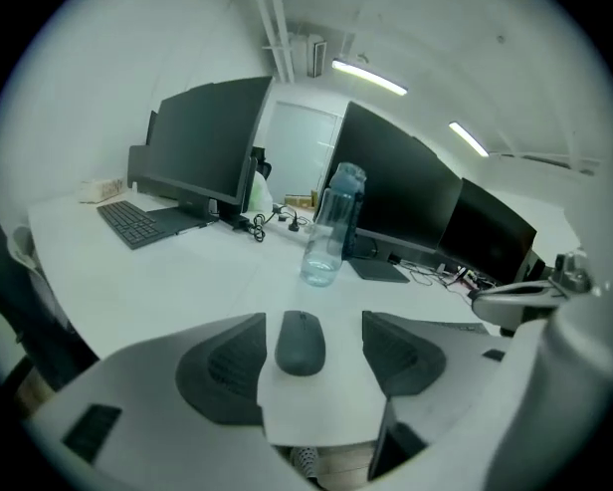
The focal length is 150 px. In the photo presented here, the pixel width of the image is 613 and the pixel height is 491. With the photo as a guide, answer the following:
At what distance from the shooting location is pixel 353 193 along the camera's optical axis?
0.250 metres

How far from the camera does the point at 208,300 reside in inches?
8.24

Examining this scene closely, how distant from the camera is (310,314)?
0.249 meters

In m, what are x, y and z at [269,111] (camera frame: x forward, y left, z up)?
(2.191, 0.724, 2.508)

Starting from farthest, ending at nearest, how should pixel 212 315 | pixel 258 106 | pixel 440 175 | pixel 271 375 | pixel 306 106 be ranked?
pixel 306 106
pixel 440 175
pixel 258 106
pixel 212 315
pixel 271 375

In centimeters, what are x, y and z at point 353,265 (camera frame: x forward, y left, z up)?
(46.3, -15.1, -6.4)

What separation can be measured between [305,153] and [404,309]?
9.412 feet

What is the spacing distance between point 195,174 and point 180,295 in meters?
0.329

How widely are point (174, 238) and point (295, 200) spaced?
7.717 feet

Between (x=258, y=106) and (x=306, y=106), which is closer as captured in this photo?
(x=258, y=106)

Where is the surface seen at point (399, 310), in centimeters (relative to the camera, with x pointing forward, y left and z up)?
(30.9, -22.2, -15.8)

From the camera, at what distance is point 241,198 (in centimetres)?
33.8

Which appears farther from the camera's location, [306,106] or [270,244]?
[306,106]

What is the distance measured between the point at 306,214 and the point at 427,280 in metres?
0.776

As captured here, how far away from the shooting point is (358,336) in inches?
8.76

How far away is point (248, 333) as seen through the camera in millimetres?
67

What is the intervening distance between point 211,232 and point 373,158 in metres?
0.505

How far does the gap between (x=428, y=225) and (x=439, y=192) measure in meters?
0.124

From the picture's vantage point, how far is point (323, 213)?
0.283 m

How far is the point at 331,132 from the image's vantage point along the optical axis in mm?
2320

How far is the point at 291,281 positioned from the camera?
322mm

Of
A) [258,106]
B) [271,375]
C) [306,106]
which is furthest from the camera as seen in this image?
[306,106]

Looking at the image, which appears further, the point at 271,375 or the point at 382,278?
the point at 382,278
